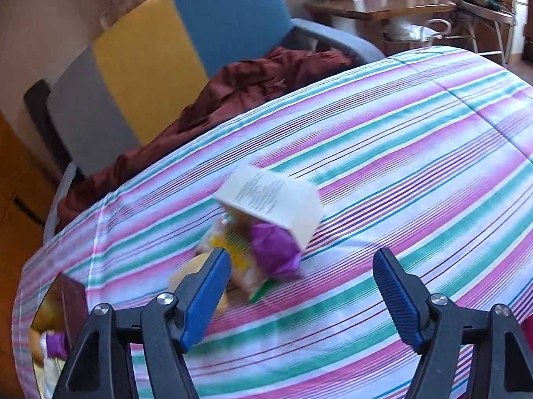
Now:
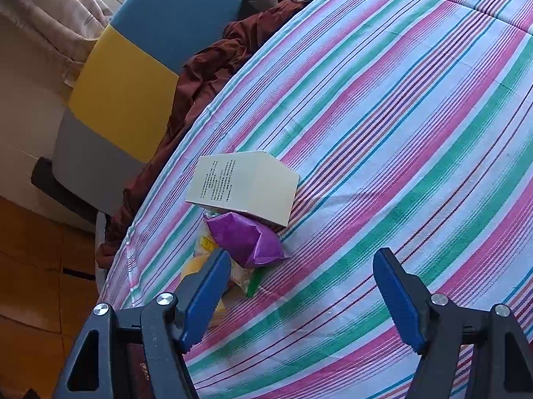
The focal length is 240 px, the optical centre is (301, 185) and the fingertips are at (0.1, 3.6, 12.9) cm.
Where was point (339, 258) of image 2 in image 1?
[346, 288]
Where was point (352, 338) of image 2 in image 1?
[345, 354]
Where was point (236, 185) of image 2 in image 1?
[281, 203]
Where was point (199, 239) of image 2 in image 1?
[209, 237]
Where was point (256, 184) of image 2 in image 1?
[298, 208]
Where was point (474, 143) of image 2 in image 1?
[466, 230]
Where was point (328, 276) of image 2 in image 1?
[333, 301]
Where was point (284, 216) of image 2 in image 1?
[305, 242]
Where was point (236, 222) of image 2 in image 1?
[277, 234]
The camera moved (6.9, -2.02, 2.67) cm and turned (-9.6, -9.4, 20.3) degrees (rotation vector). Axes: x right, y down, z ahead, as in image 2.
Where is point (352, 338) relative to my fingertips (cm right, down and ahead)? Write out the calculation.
Match in image 1: (345, 354)
Lens distortion: too large to triangulate
Estimated depth ≈ 14.2 cm
Right of the camera ≈ 3.6 cm
Down from the camera ≈ 10.8 cm
From the fingertips = (right, down, depth) − fingertips = (3.6, 10.8, 14.2) − (0.1, 3.6, 12.9) = (3.5, 7.2, 1.3) cm
Would the fingertips close on that exact spot? no
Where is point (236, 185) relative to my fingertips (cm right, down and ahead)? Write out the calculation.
Match in image 1: (281, 203)
Lens distortion: small
Corrected for the turn = (281, 203) rotated by (9.6, 9.4, -20.3) degrees = (320, 162)
Shift in x = 320 − 236 = 84 px
Pixels from centre = 320 − 301 = 19 px
Depth = (focal length × move right − pixels from centre × move ahead) ÷ shift = (240 × 6.9 − 19 × 2.67) ÷ 84 = (1656 − 50.73) ÷ 84 = 1605.27 ÷ 84 = 19.1 cm
Right of the camera = (x − centre x) × depth ÷ focal length = (236 − 301) × 19.1 ÷ 240 = -5.2 cm
Down from the camera = (y − centre y) × depth ÷ focal length = (185 − 185) × 19.1 ÷ 240 = 0.0 cm
From the fingertips = (right, down, depth) − fingertips = (-5.2, 0.0, 19.1) − (0.1, 3.6, 12.9) = (-5.3, -3.6, 6.2) cm
Would the fingertips close on that exact spot? no
